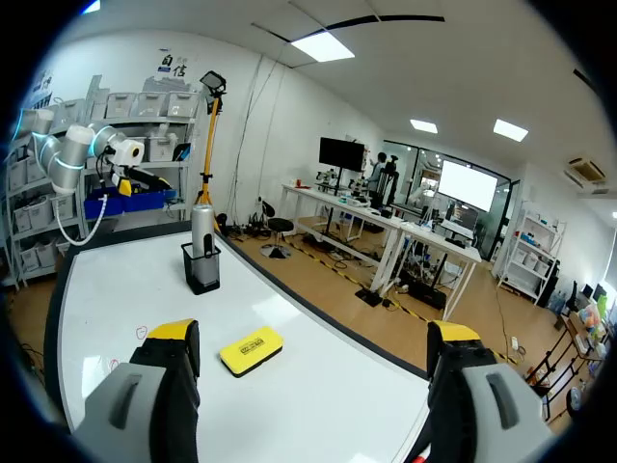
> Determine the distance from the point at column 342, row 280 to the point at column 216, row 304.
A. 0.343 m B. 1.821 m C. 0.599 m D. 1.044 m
B. 1.821 m
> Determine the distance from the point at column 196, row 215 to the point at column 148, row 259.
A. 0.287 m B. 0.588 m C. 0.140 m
A. 0.287 m
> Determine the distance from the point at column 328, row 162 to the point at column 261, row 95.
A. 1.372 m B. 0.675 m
A. 1.372 m
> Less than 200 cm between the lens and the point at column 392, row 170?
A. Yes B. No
B. No
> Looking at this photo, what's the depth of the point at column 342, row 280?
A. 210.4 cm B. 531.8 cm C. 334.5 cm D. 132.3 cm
A. 210.4 cm
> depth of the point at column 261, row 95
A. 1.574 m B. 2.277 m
B. 2.277 m
